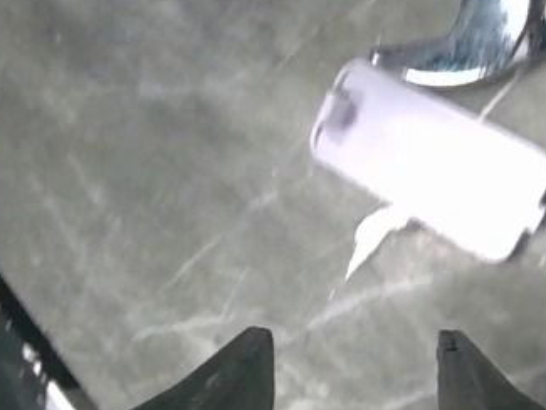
- nearer to lens (pixel (472, 190) / pixel (22, 355)): Pixel (472, 190)
- straight-line distance pixel (22, 355) to pixel (274, 172): 124 mm
- pixel (419, 155) depth: 174 mm
- distance from pixel (2, 172) to pixel (472, 190): 171 mm
- viewer distance to pixel (152, 15): 225 mm
- depth at pixel (2, 172): 268 mm
- farthest of pixel (274, 172) and pixel (54, 4): Pixel (54, 4)
